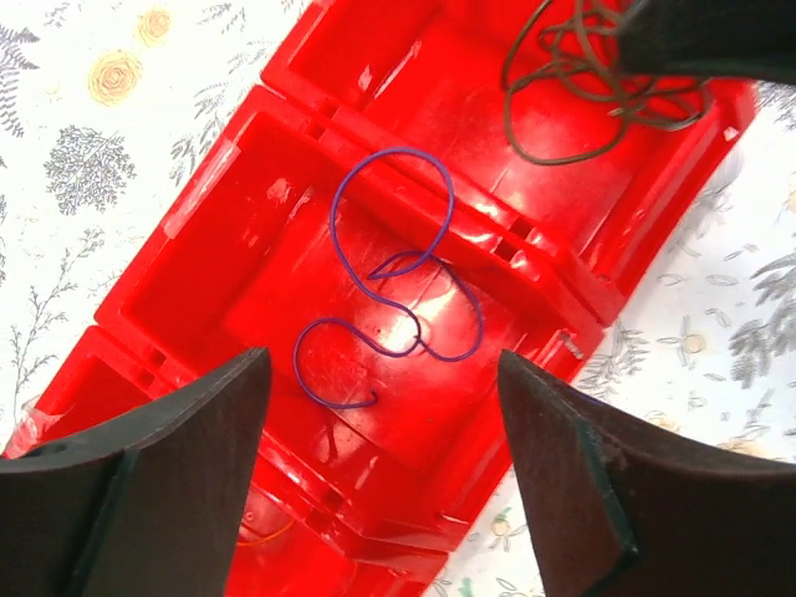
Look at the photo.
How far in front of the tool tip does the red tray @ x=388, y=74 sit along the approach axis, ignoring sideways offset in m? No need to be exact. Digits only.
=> 0.19
